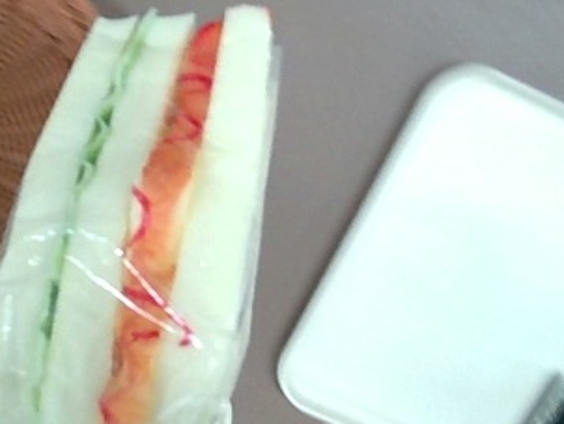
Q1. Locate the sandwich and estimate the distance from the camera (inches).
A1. 131,314, 4.7 inches

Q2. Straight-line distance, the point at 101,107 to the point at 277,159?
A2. ~13.6 inches

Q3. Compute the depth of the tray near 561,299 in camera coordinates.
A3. ~20.6 inches

